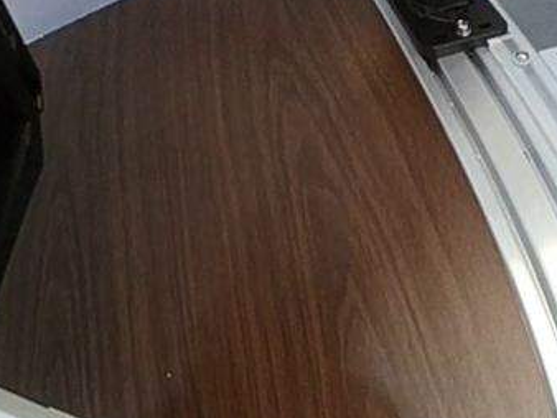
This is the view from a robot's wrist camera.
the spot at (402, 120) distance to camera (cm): 36
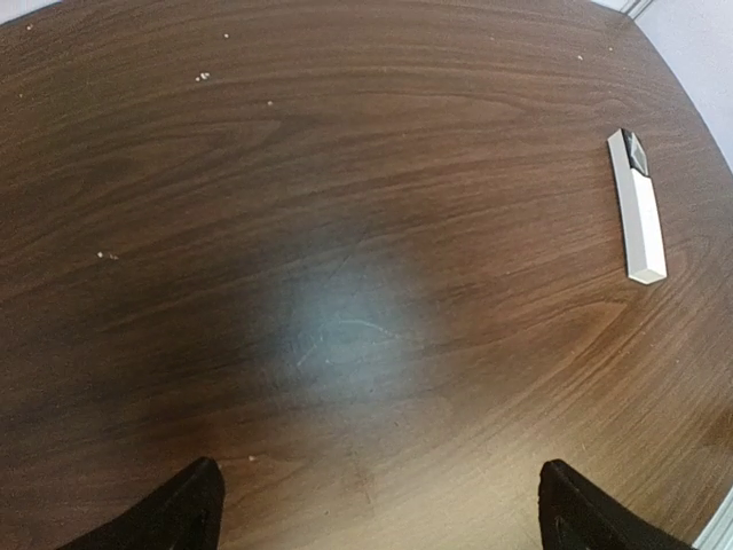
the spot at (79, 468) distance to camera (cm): 15
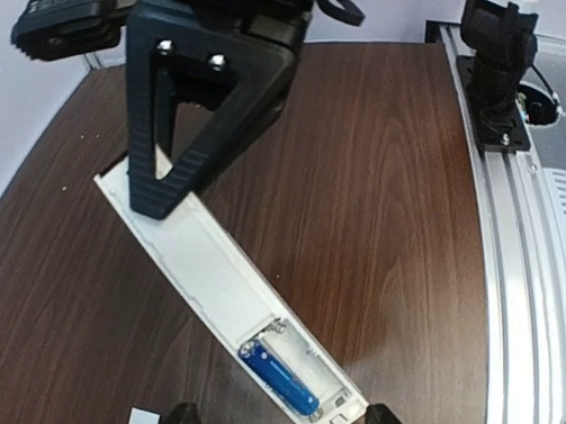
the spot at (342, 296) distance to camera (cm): 33
